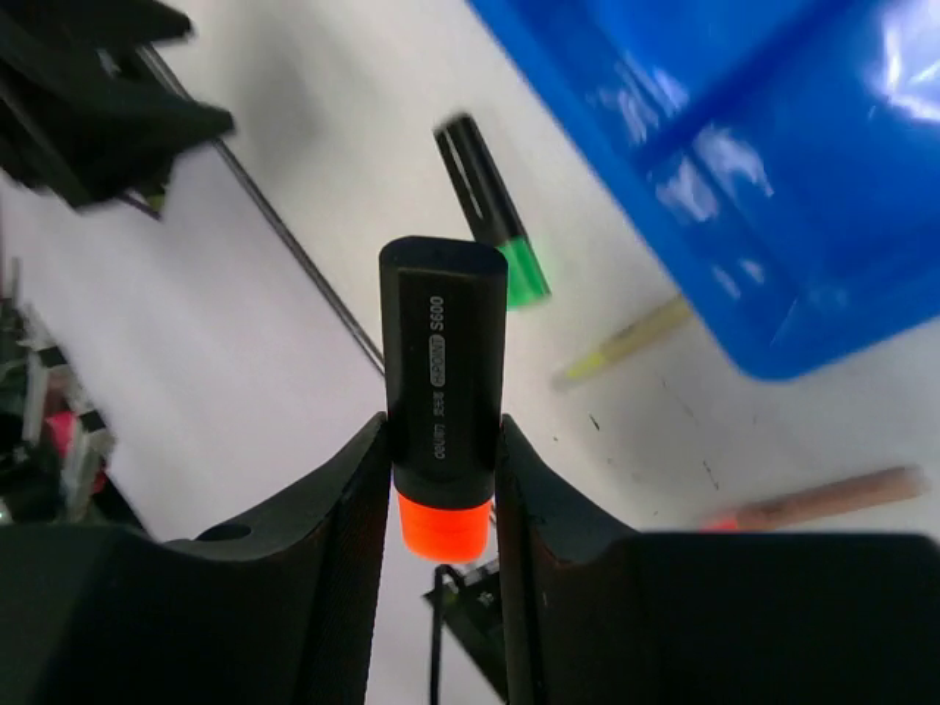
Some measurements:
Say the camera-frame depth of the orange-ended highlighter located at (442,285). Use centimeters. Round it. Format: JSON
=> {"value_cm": 11}
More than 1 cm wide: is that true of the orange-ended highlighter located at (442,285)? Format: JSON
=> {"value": true}
